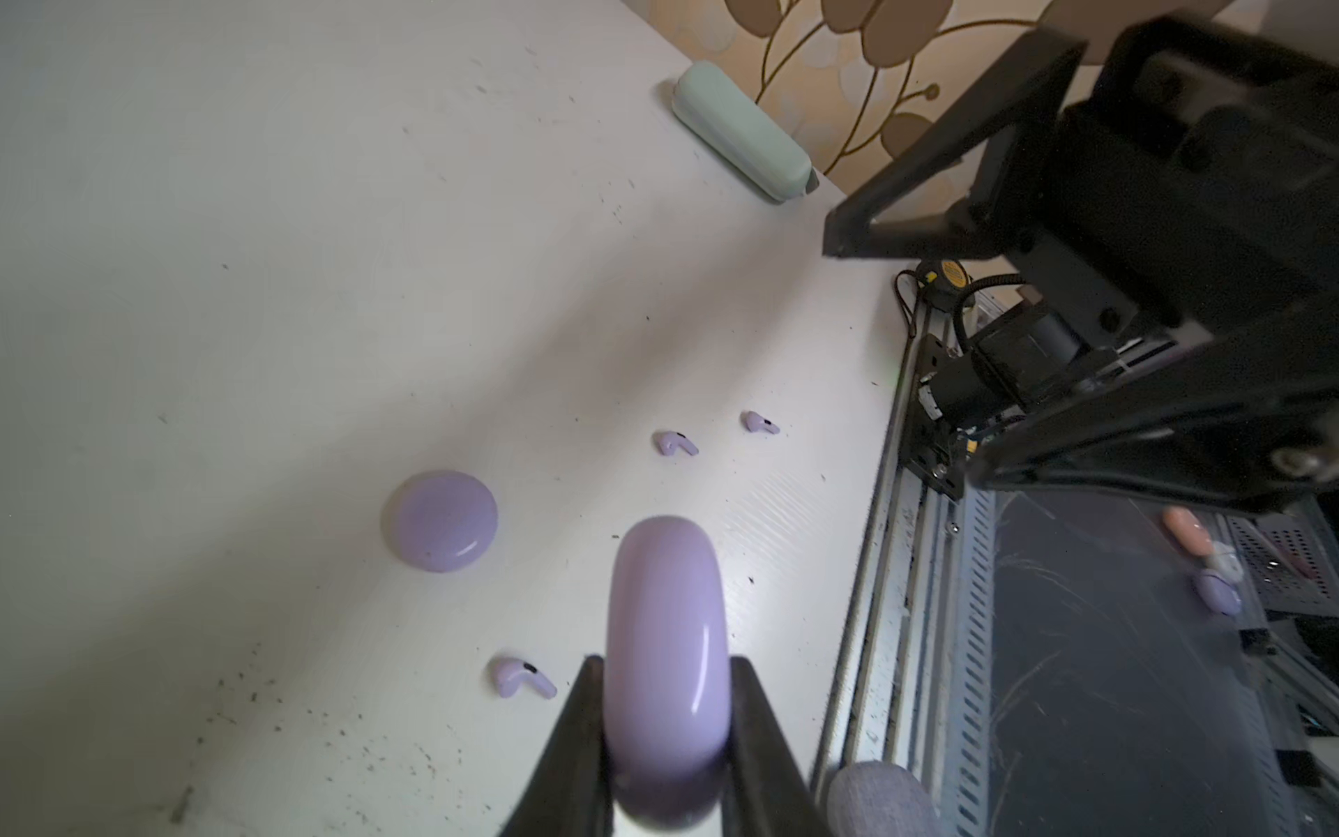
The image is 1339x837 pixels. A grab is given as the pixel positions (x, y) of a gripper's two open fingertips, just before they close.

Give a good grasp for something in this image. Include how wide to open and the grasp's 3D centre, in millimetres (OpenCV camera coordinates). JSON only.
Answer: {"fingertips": [[373, 527], [515, 525]], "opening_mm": 70, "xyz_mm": [-120, 56, 254]}

